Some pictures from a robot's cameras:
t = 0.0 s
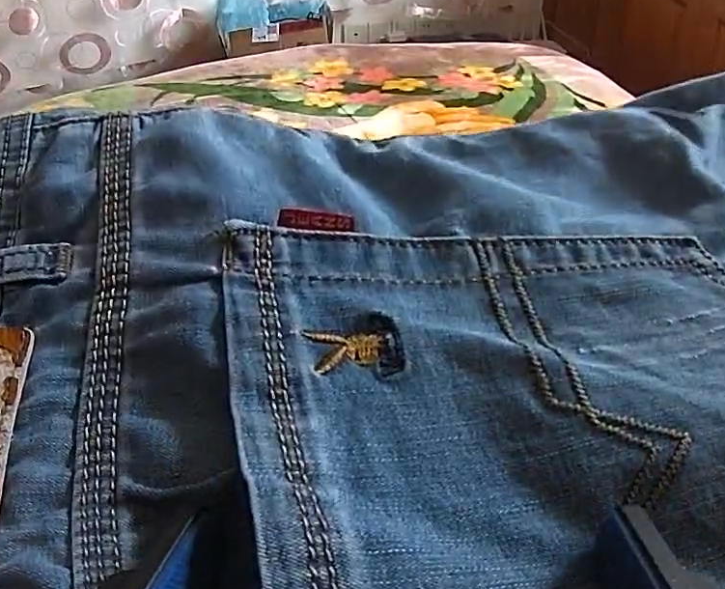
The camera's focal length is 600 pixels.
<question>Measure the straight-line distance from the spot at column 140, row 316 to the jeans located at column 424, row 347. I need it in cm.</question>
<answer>6.6 centimeters</answer>
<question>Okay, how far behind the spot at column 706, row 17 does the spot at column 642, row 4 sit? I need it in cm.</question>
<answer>19.4 centimeters</answer>
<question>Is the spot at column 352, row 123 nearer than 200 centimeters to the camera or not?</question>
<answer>Yep</answer>
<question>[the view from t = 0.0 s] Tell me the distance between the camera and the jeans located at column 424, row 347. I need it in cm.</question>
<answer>13.1 centimeters</answer>
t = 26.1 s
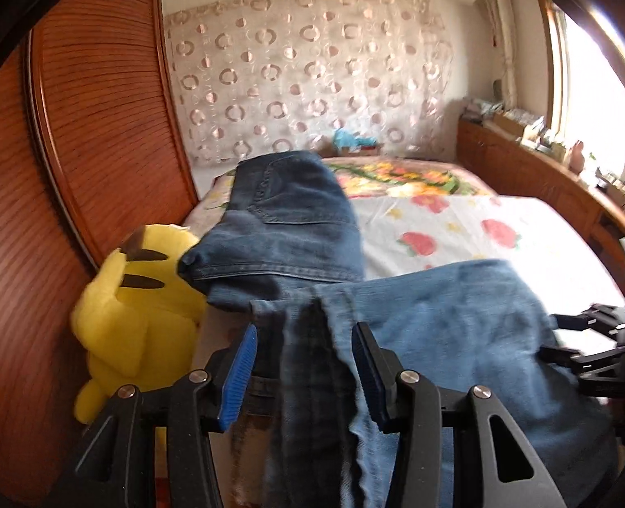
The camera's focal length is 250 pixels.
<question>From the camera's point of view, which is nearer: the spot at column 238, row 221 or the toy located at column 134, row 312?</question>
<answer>The spot at column 238, row 221</answer>
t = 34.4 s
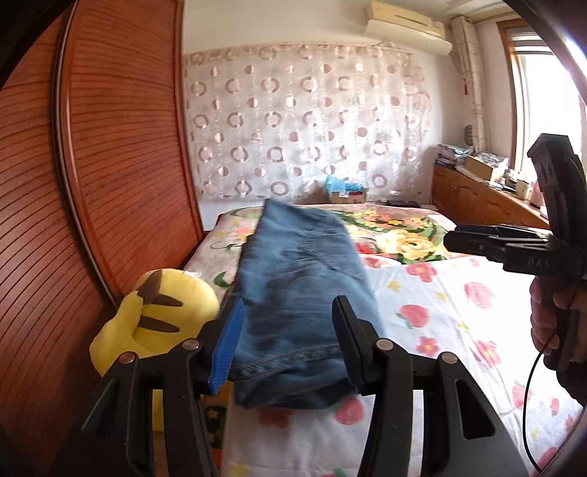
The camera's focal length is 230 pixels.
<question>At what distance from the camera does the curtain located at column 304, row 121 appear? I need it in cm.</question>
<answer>161.5 centimeters</answer>
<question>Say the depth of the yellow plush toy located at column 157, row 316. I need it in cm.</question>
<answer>37.4 centimeters</answer>
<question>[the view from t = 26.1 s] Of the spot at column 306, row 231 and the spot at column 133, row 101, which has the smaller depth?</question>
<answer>The spot at column 306, row 231</answer>
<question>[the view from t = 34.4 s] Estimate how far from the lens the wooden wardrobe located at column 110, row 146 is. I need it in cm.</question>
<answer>44.2 centimeters</answer>
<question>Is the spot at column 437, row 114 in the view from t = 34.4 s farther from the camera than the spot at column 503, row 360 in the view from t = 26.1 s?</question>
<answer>Yep</answer>
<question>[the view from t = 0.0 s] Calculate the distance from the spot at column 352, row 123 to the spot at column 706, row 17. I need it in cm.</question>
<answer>103.2 centimeters</answer>
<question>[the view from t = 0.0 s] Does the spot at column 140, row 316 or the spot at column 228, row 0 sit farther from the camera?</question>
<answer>The spot at column 228, row 0</answer>
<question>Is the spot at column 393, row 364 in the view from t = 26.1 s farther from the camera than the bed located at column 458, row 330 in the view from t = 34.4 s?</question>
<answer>Nope</answer>
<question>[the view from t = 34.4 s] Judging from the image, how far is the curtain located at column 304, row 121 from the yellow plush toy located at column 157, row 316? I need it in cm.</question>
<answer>172.3 centimeters</answer>
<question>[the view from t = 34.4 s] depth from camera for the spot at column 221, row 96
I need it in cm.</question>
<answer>147.1 centimeters</answer>
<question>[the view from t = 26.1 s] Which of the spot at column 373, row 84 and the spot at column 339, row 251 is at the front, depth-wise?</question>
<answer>The spot at column 339, row 251</answer>
